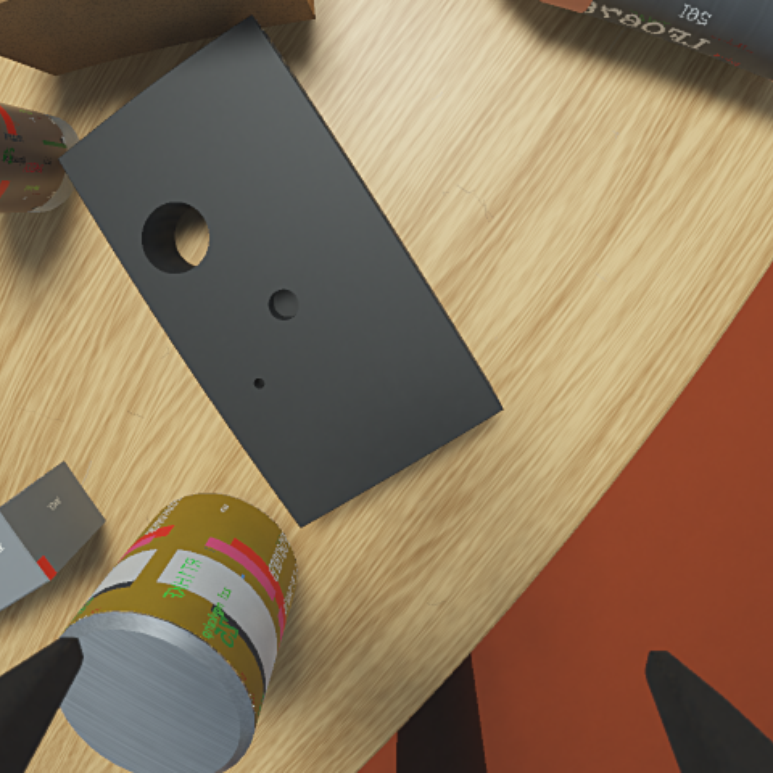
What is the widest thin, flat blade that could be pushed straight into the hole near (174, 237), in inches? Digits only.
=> 1
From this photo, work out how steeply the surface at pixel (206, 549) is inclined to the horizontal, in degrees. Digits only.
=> 90
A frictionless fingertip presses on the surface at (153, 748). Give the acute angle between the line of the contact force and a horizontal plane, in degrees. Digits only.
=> 90
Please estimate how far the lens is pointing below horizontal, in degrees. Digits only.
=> 77
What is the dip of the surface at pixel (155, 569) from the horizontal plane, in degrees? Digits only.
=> 90
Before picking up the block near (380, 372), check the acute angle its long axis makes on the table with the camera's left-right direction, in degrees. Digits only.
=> 58
